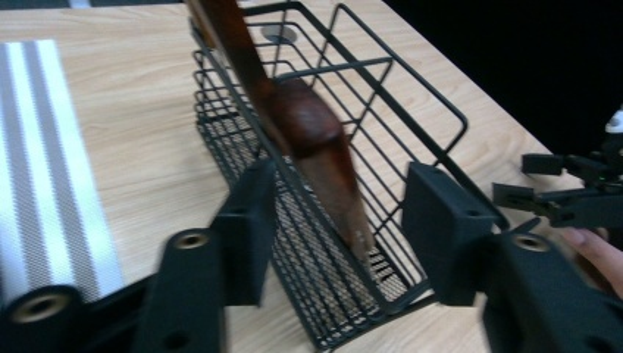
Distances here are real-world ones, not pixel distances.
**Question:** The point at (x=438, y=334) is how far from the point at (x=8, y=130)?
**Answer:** About 374 mm.

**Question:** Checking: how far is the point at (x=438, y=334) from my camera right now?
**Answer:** About 242 mm.

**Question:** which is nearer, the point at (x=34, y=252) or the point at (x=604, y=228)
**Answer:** The point at (x=34, y=252).

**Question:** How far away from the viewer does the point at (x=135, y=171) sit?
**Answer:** About 259 mm.

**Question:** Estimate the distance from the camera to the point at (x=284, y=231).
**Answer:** About 258 mm.

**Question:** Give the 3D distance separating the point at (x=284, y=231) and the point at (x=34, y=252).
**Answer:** About 168 mm.

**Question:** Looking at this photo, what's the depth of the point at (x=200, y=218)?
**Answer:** About 250 mm.

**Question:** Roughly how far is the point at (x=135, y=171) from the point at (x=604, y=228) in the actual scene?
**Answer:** About 421 mm.

